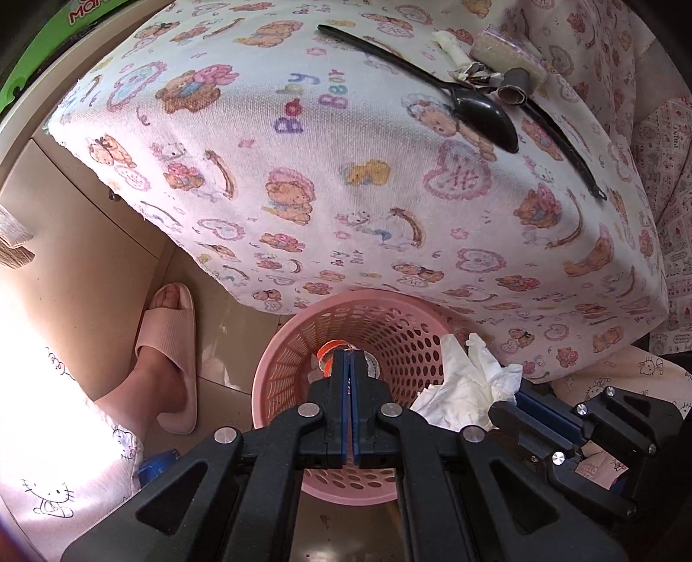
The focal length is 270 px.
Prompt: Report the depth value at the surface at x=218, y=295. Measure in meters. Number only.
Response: 0.450

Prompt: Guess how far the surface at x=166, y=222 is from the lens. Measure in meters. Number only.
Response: 0.166

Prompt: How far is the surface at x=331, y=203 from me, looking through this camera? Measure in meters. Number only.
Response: 0.118

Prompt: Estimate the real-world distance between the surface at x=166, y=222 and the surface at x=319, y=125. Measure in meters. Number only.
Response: 0.158

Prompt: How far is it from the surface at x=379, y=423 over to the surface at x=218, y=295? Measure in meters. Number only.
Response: 0.447

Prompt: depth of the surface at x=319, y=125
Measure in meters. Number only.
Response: 0.075

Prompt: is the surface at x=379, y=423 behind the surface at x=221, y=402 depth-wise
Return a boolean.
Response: False

